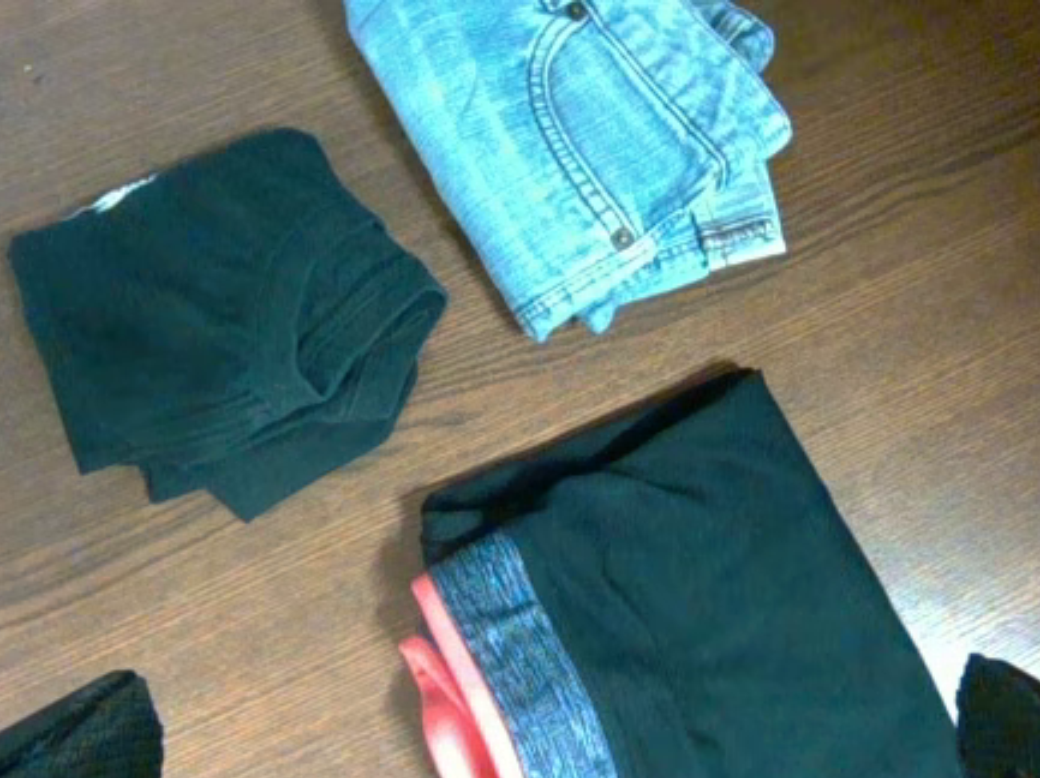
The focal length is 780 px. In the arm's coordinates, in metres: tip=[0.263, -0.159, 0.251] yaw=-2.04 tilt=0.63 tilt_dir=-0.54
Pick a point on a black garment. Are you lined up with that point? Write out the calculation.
Black garment: pixel (231, 301)
Where the gripper would land if it went straight down: (499, 624)
Gap right in the picture ≈ -0.118 m
Gap up in the picture ≈ 0.135 m
Picture right, in the arm's axes = (cos(yaw), sin(yaw)) = (cos(-2.04), sin(-2.04)) = (-0.452, -0.892)
Picture up, in the arm's axes = (-sin(yaw), cos(yaw)) = (0.892, -0.452)
Move = gap right × picture right + gap up × picture up = -0.118 × (-0.452, -0.892) + 0.135 × (0.892, -0.452) = (0.174, 0.044) m
Goal = tip + move = (0.263, -0.159) + (0.174, 0.044) = (0.437, -0.115) m
Length of the move = √(0.174² + 0.044²) = 0.179 m
Lined up (within 0.02 m)? 0.179 ≥ 0.02, so no
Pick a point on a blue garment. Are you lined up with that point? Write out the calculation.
Blue garment: pixel (594, 118)
Where the gripper would land if it went straight down: (499, 624)
Gap right in the picture ≈ 0.040 m
Gap up in the picture ≈ 0.222 m
Picture right, in the arm's axes = (cos(yaw), sin(yaw)) = (cos(-2.04), sin(-2.04)) = (-0.452, -0.892)
Picture up, in the arm's axes = (-sin(yaw), cos(yaw)) = (0.892, -0.452)
Move = gap right × picture right + gap up × picture up = 0.040 × (-0.452, -0.892) + 0.222 × (0.892, -0.452) = (0.180, -0.136) m
Goal = tip + move = (0.263, -0.159) + (0.180, -0.136) = (0.443, -0.295) m
Length of the move = √(0.180² + (-0.136)²) = 0.226 m
Lined up (within 0.02 m)? 0.226 ≥ 0.02, so no
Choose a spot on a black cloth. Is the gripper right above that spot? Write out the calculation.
Black cloth: pixel (712, 596)
Where the gripper would land if it went straight down: (499, 624)
Gap right in the picture ≈ 0.092 m
Gap up in the picture ≈ 0.011 m
Picture right, in the arm's axes = (cos(yaw), sin(yaw)) = (cos(-2.04), sin(-2.04)) = (-0.452, -0.892)
Picture up, in the arm's axes = (-sin(yaw), cos(yaw)) = (0.892, -0.452)
Move = gap right × picture right + gap up × picture up = 0.092 × (-0.452, -0.892) + 0.011 × (0.892, -0.452) = (-0.032, -0.087) m
Goal = tip + move = (0.263, -0.159) + (-0.032, -0.087) = (0.231, -0.246) m
Length of the move = √((-0.032)² + (-0.087)²) = 0.093 m
Lined up (within 0.02 m)? 0.093 ≥ 0.02, so no
